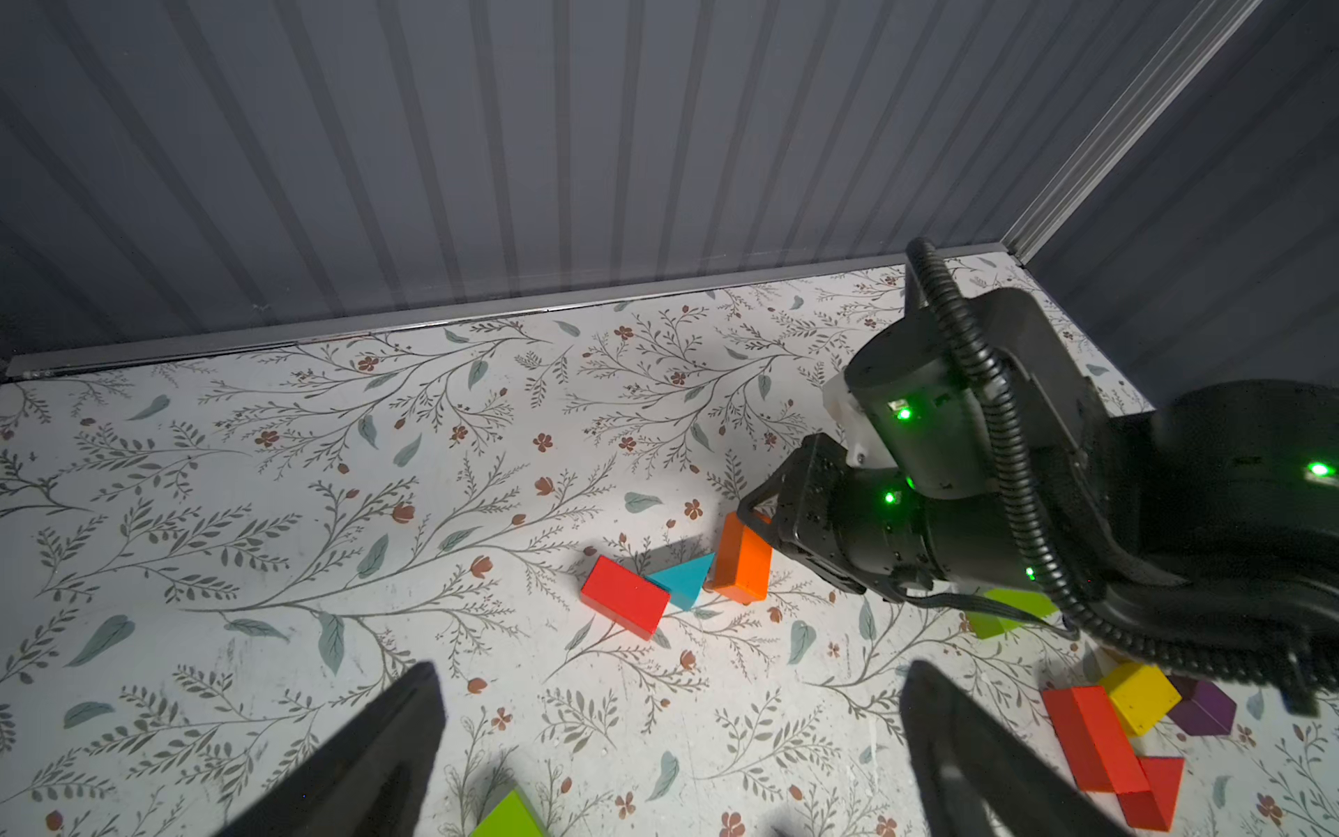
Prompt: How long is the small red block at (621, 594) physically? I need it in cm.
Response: roughly 5.8 centimeters

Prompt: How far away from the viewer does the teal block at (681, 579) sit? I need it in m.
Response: roughly 0.340 meters

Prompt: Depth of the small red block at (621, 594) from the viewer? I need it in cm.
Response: roughly 33.0 centimeters

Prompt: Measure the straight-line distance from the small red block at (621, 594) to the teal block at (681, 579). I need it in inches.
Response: roughly 1.7 inches

